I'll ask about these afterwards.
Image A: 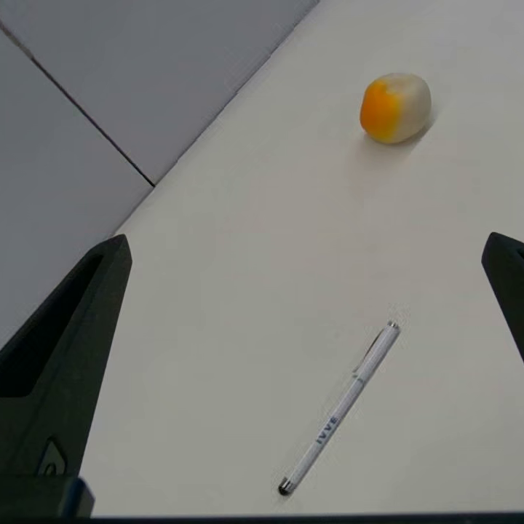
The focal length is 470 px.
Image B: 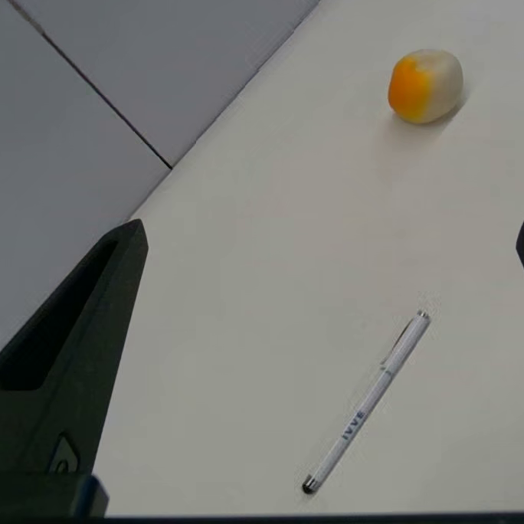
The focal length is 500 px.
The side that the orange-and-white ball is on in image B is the right.
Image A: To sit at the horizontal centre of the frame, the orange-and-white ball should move left.
